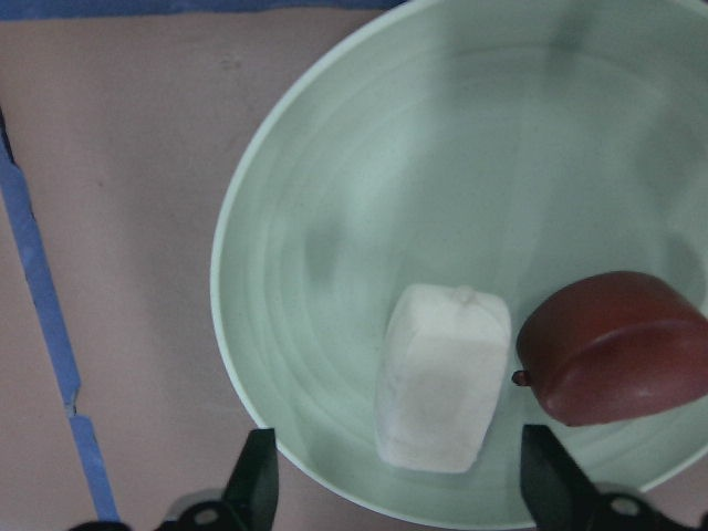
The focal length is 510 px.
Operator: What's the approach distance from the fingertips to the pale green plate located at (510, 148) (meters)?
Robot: about 0.022 m
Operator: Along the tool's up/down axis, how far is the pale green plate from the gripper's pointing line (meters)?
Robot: 0.095 m up
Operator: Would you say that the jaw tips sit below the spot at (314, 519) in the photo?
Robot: no
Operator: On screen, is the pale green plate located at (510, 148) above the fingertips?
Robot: yes
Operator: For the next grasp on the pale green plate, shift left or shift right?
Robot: right
